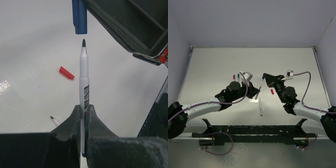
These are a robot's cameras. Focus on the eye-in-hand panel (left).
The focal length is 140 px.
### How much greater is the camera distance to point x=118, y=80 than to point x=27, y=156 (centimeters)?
37.7 centimetres

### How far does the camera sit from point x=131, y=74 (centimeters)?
44.9 centimetres

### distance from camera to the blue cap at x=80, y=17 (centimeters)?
11.3 centimetres

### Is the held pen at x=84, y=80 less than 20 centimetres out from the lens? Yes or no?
Yes

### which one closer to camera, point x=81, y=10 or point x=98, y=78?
Point x=81, y=10

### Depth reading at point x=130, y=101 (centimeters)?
39.8 centimetres

